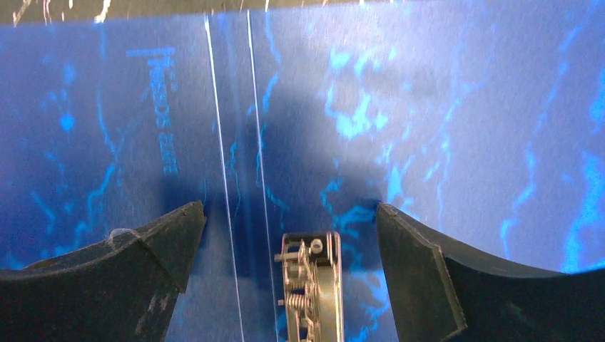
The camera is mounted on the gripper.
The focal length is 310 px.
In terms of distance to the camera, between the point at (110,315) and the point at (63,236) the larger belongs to the point at (63,236).
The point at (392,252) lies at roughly 12.4 cm from the camera.
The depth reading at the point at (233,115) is 14.5 cm.
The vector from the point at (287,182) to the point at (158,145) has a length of 6.4 cm.
